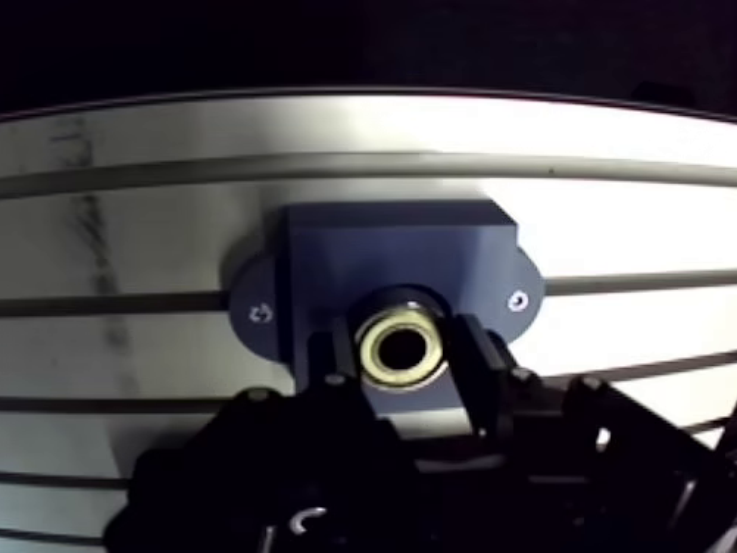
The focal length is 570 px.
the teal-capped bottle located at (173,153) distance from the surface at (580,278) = No teal-capped bottle visible
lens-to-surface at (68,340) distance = 20.1 centimetres
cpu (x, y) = Not in the image
